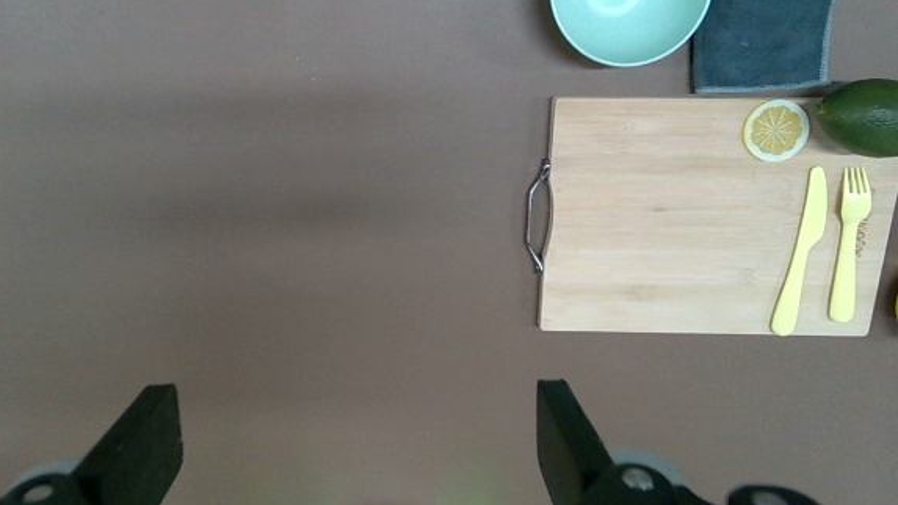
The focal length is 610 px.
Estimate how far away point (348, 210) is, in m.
0.603
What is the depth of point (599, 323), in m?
0.611
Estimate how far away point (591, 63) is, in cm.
56.2
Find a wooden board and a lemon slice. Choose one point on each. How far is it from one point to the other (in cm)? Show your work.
Wooden board: at (673, 226), depth ≈ 58.4 cm
Lemon slice: at (778, 127), depth ≈ 55.4 cm
Difference in the image plane ≈ 12.6 cm
Depth difference = 58.4 − 55.4 = 3.0 cm
Straight-line distance = √(difference in the image plane² + depth difference²) = √(12.6² + 3.0²) = 13.0 cm
